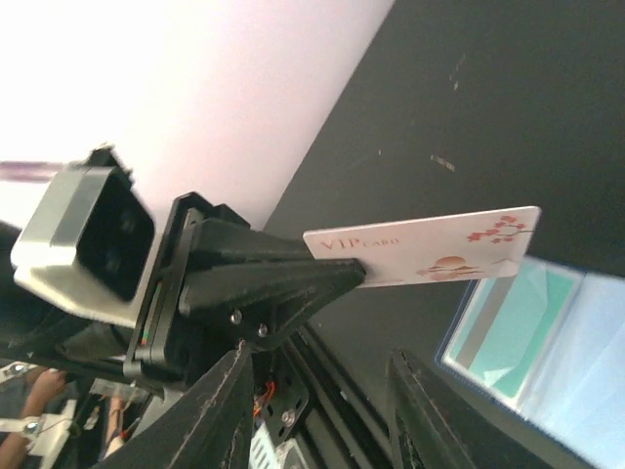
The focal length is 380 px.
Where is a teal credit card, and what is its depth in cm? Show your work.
Position in the image: (509, 324)
Edge pixels: (478, 385), (540, 261)
Span in the image = sqrt((540 - 478)**2 + (385 - 261)**2) = 139 px
Real span ~ 9.6 cm
Distance from the camera = focal length * real span / span in the image = 380 * 9.6 / 139 = 26.2 cm
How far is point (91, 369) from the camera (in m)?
0.626
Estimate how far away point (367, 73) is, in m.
0.609
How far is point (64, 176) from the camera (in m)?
0.140
